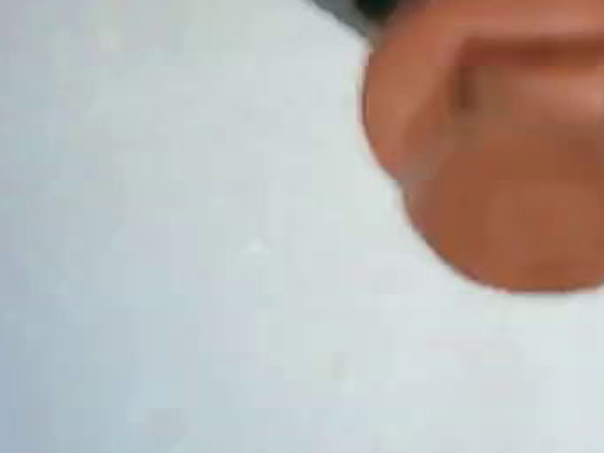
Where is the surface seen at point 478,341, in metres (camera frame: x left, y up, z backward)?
(-0.040, -0.026, -0.182)

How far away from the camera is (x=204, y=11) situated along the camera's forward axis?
14.5cm

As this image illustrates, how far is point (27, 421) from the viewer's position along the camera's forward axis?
7.88 inches

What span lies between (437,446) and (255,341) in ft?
0.18

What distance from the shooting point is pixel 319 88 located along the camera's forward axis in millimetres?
152

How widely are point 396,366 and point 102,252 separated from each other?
0.234 ft

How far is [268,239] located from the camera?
170 mm

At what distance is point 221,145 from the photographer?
159 millimetres

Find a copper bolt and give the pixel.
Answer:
(549, 147)

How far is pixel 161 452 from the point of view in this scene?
0.20m

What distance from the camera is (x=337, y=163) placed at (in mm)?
160

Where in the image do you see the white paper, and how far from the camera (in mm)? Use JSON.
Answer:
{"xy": [127, 436], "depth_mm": 201}

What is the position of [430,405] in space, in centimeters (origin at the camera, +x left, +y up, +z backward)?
(-3.1, -4.3, -19.3)

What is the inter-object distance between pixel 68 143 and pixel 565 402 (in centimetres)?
12.7

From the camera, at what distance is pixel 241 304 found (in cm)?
17.9
